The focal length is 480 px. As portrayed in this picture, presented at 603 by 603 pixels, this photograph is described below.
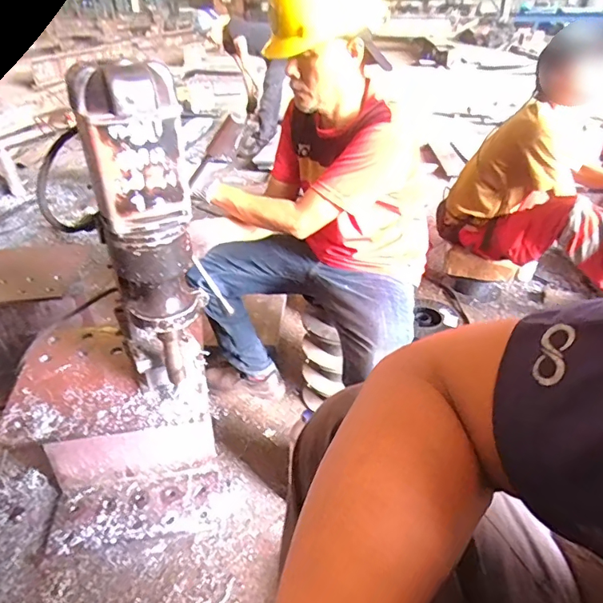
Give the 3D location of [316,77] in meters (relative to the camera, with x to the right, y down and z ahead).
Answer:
(0.031, -0.466, 1.006)

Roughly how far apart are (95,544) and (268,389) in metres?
0.664

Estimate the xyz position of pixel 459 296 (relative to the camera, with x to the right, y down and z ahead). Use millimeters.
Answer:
(737, -24, 2250)

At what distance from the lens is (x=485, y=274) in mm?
2143

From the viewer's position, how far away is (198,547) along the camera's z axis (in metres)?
1.186

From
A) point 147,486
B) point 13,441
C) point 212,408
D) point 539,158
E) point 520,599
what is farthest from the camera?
point 539,158

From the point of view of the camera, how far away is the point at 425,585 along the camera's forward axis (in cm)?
20.0

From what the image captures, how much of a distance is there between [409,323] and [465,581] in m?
0.745

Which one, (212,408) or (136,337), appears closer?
(136,337)

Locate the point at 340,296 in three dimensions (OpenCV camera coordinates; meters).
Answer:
(0.096, -0.013, 1.194)

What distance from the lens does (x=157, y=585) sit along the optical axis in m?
1.113

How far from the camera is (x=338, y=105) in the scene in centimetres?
109.4

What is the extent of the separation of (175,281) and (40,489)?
0.885 meters

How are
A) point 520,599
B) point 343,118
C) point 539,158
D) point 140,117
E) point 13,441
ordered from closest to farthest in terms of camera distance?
point 520,599 < point 140,117 < point 13,441 < point 343,118 < point 539,158

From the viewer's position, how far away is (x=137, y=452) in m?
1.343

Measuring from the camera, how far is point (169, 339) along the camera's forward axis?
0.914 m

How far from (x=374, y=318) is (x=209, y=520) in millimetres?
687

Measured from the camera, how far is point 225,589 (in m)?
1.103

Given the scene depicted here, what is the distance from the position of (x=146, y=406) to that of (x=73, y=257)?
974mm

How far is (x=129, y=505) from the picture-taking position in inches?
50.04

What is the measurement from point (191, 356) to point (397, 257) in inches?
22.35

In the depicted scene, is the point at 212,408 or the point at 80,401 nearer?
the point at 80,401

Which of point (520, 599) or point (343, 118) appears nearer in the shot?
point (520, 599)
